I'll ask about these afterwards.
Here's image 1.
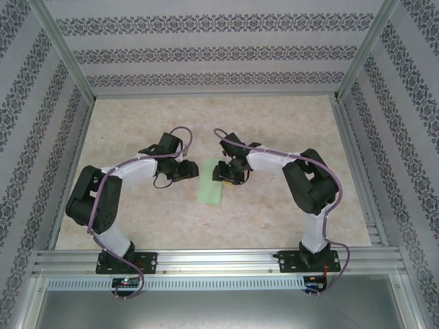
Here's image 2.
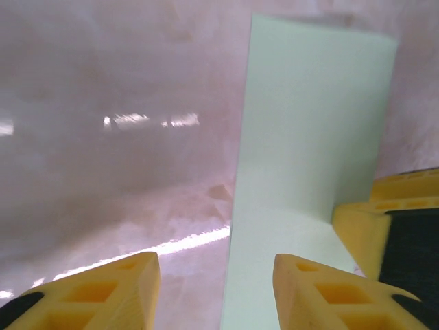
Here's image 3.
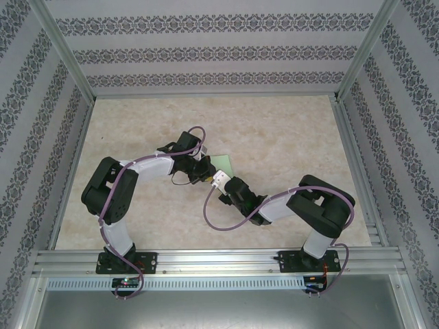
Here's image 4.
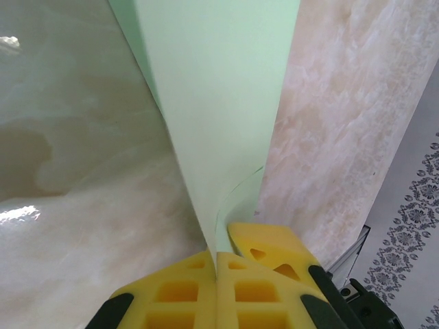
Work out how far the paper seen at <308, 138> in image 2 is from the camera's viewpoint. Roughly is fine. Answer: Its depth is about 15 centimeters.
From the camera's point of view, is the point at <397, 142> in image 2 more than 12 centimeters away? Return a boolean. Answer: True
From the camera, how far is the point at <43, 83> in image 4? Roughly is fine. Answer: 8 centimeters or so.
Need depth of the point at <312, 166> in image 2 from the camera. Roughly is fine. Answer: 16 centimeters from the camera.
